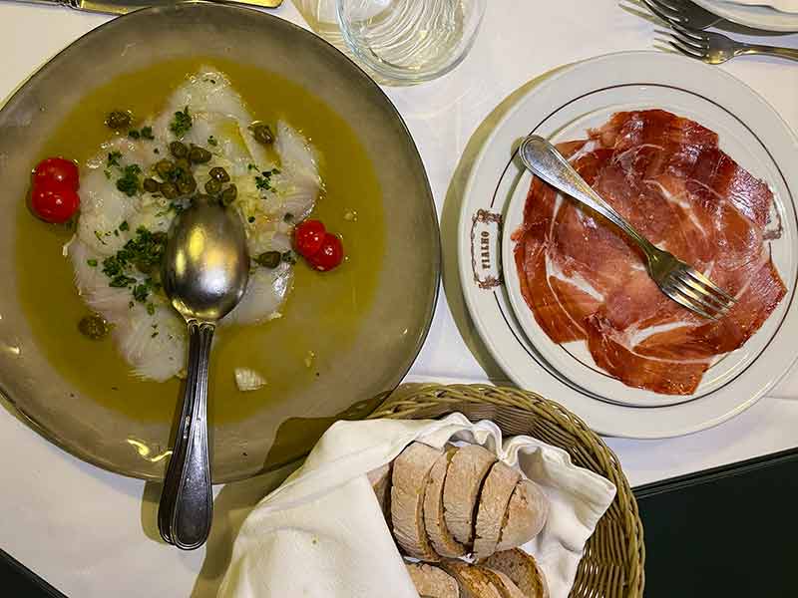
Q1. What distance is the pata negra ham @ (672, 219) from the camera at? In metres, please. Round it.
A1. That's 0.74m.

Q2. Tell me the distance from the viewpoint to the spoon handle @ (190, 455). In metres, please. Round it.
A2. Estimated at 0.69m.

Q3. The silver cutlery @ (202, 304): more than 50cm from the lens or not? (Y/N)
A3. Y

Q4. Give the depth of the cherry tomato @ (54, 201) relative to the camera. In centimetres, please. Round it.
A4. 70cm from the camera.

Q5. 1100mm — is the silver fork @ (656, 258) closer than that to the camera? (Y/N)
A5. Y

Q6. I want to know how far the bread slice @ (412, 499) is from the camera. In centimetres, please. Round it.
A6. Looks like 65cm.

